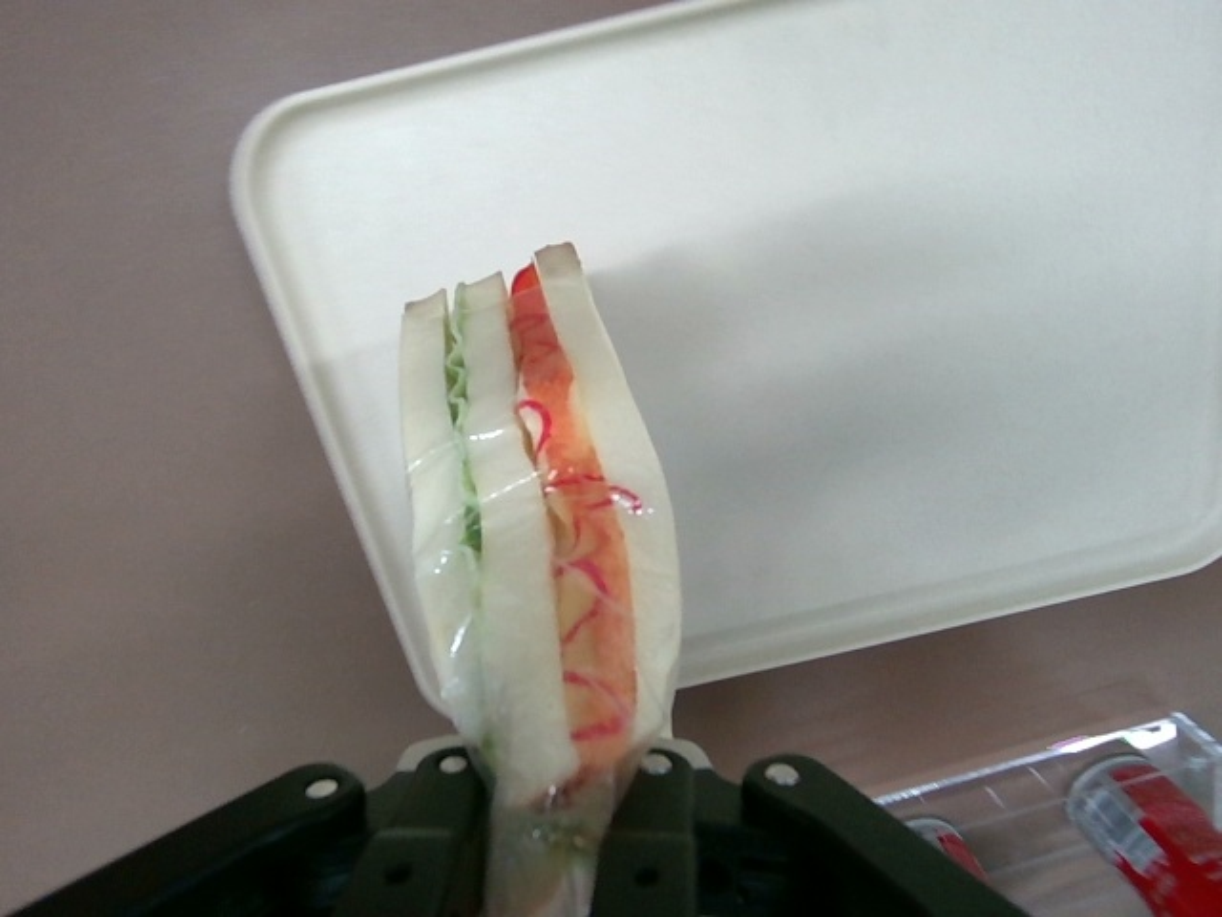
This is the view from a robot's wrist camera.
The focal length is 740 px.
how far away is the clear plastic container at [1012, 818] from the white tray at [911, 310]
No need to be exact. 0.29 meters
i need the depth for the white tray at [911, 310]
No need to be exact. 0.30 meters
